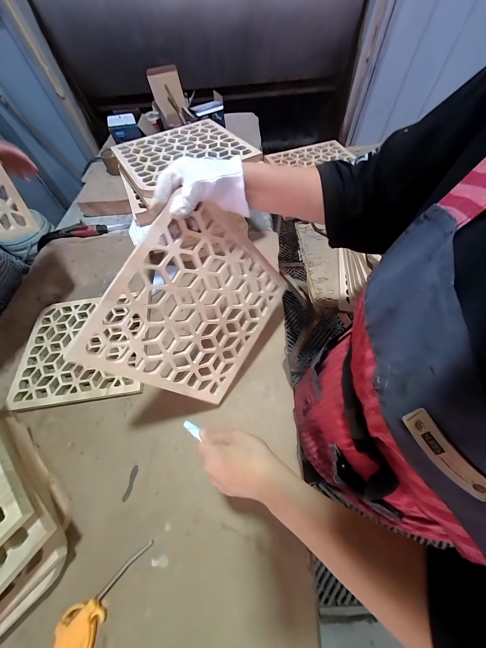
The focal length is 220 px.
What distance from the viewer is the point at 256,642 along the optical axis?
0.29 meters

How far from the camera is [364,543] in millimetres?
192

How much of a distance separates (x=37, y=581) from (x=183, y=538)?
211 mm

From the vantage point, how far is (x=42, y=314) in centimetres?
59.3

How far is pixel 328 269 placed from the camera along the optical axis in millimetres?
653

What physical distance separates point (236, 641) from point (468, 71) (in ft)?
9.13

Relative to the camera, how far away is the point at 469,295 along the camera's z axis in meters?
0.15

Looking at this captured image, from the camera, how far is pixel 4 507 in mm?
289

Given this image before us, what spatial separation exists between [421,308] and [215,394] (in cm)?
37.5

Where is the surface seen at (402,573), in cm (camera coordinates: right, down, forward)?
(13.0, 20.4, 17.7)

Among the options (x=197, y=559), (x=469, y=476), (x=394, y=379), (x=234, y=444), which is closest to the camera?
(x=469, y=476)

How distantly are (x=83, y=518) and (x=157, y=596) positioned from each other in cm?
17.7

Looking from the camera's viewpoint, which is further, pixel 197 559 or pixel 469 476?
pixel 197 559

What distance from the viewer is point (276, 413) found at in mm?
451

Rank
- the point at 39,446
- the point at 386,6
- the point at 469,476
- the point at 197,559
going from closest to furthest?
the point at 469,476 < the point at 197,559 < the point at 39,446 < the point at 386,6

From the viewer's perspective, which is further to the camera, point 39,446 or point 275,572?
point 39,446

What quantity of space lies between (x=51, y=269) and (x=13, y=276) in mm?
93

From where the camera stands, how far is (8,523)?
27.7cm

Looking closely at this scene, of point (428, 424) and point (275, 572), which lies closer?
point (428, 424)

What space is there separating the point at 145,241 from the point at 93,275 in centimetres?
52.3

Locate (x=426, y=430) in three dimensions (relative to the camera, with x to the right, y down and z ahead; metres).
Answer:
(0.125, 0.072, 0.147)

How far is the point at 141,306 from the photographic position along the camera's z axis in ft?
1.03

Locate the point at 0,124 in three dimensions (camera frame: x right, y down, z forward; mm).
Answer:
(-1589, -1311, 1419)
